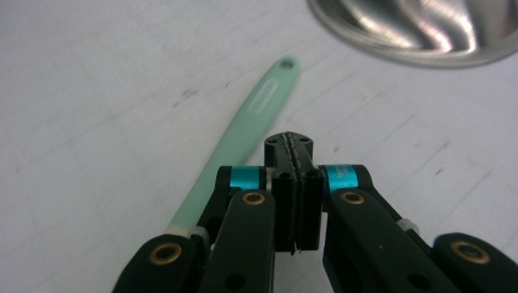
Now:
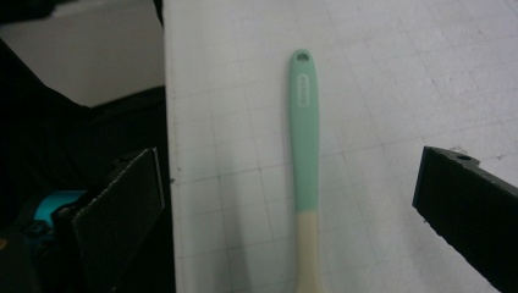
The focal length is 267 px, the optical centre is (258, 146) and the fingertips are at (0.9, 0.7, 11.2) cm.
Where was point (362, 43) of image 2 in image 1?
[92, 37]
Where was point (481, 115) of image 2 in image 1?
[207, 58]
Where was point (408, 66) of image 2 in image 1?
[139, 41]
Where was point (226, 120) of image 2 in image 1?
out of view
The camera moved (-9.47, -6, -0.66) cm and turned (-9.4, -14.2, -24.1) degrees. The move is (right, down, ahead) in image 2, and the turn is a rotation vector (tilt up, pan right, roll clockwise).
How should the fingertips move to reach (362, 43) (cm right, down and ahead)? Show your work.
Match in image 1: (92, 37)
Lens distortion: small
Without the rotation = (92, 37) rotated by (9.4, 14.2, 24.1) degrees = (225, -51)
Disparity in x = 225 − 362 = -137 px
Pixels from centre = 225 − 258 = -33 px
Depth = (focal length × move right − pixels from centre × move ahead) ÷ disparity = (267 × (-9.47) − (-33) × (-0.66)) ÷ (-137) = (-2528.49 − 21.78) ÷ (-137) = -2550.27 ÷ (-137) = 18.6 cm
Right of the camera = (x − centre x) × depth ÷ focal length = (362 − 258) × 18.6 ÷ 267 = 7.2 cm
Down from the camera = (y − centre y) × depth ÷ focal length = (43 − 146) × 18.6 ÷ 267 = -7.2 cm
Offset = (right, down, depth) − fingertips = (7.2, -7.2, 18.6) − (0.9, 0.7, 11.2) = (6.3, -7.9, 7.4) cm
Between the fingers? no
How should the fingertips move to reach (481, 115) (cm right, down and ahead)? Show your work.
Match in image 1: (207, 58)
Lens distortion: small
Without the rotation = (207, 58) rotated by (9.4, 14.2, 24.1) degrees = (324, 7)
Disparity in x = 324 − 481 = -157 px
Pixels from centre = 324 − 258 = 66 px
Depth = (focal length × move right − pixels from centre × move ahead) ÷ disparity = (267 × (-9.47) − 66 × (-0.66)) ÷ (-157) = (-2528.49 − (-43.56)) ÷ (-157) = -2484.93 ÷ (-157) = 15.8 cm
Right of the camera ≈ 13.4 cm
Down from the camera ≈ -1.9 cm
Offset = (right, down, depth) − fingertips = (13.4, -1.9, 15.8) − (0.9, 0.7, 11.2) = (12.5, -2.6, 4.6) cm
Between the fingers? no
